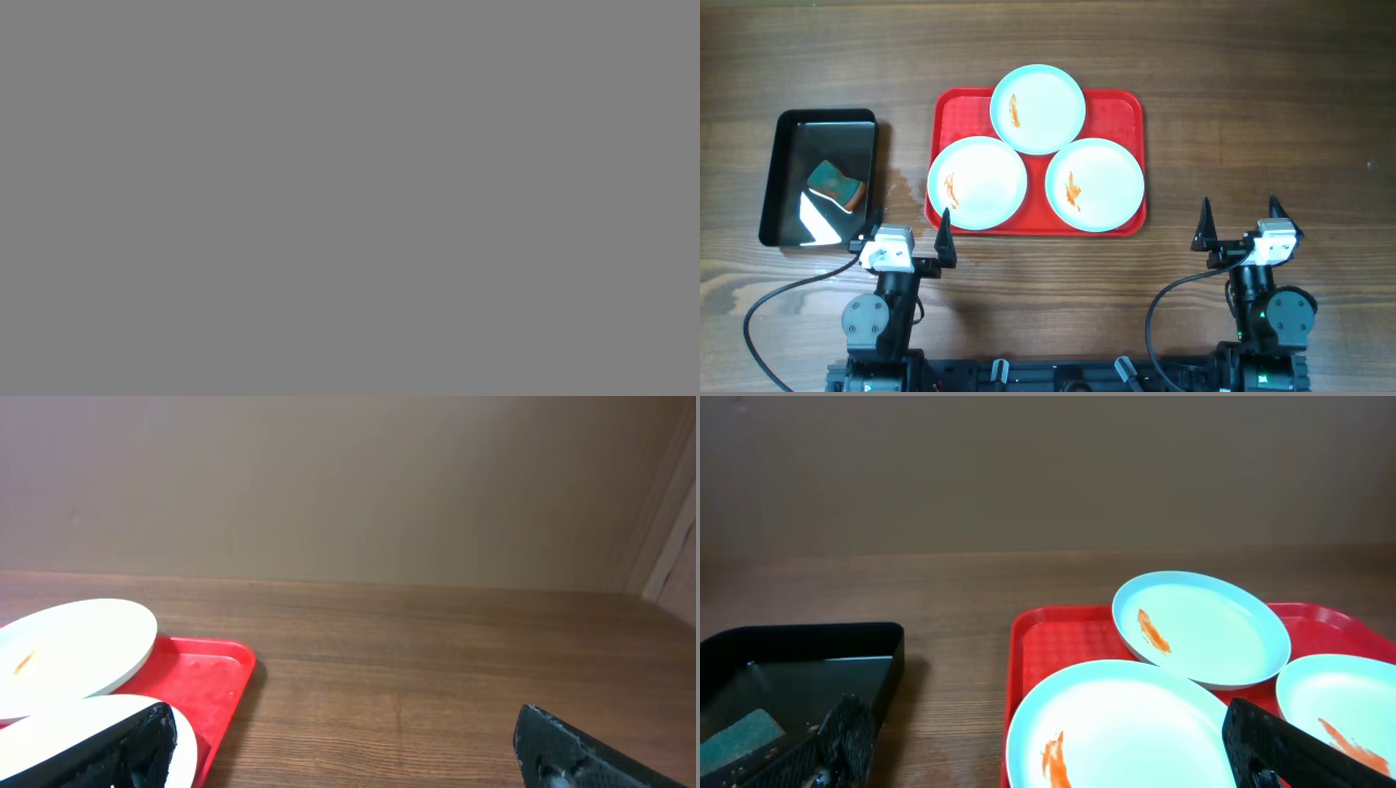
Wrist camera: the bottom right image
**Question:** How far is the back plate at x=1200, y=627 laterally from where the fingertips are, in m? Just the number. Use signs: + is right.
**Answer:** +0.178

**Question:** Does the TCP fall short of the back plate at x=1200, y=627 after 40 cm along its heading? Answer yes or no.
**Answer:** no

